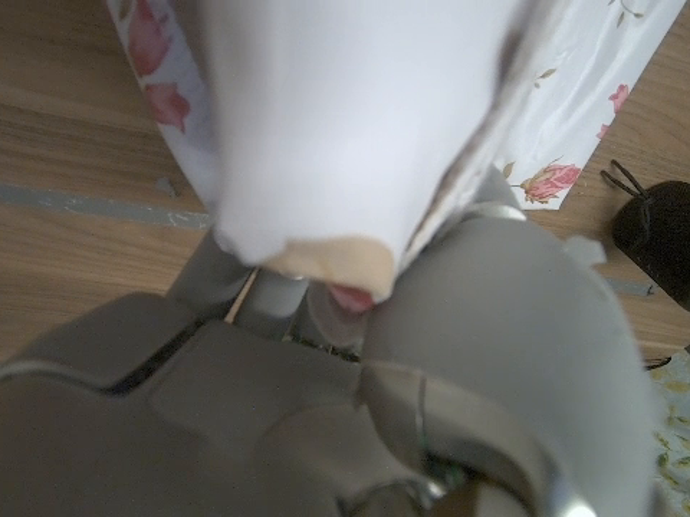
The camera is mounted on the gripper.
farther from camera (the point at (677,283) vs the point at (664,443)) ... the point at (664,443)
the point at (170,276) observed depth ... 33.4 cm
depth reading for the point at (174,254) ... 31.7 cm
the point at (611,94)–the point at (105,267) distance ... 48.7 cm
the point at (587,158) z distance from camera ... 31.3 cm
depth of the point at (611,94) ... 28.1 cm
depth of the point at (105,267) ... 31.6 cm
